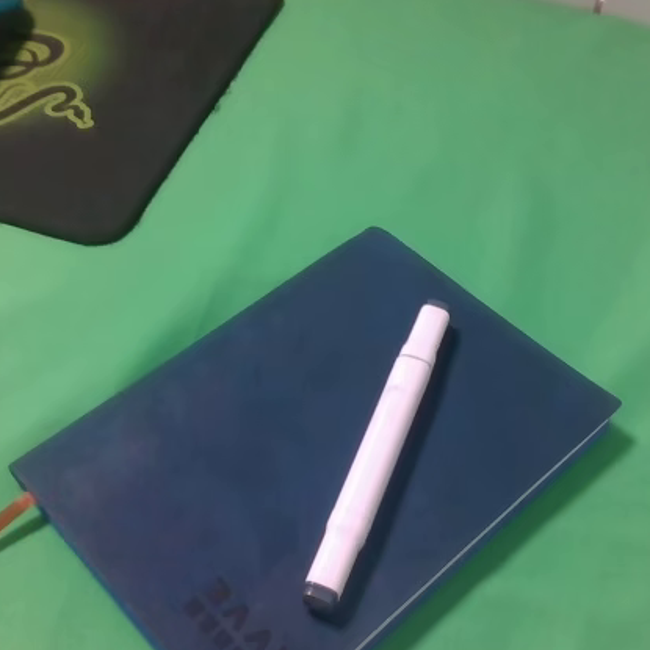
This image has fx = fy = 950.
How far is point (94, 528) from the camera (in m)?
0.381
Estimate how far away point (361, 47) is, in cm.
60.6
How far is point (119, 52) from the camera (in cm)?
59.6
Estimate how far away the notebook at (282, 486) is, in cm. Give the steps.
True size ≈ 21.2 cm
Edges: (128, 613), (495, 313)
Size in pixels = √((495 - 128)² + (613 - 313)²) = 474 px
Distance = focal length × true size / size in pixels = 950 × 21.2 / 474 = 42.5 cm
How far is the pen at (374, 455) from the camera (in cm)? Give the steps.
True size ≈ 1.6 cm
Edges: (359, 449), (395, 464)
Size in pixels = √((395 - 359)² + (464 - 449)²) = 39 px
Distance = focal length × true size / size in pixels = 950 × 1.6 / 39 = 39.0 cm
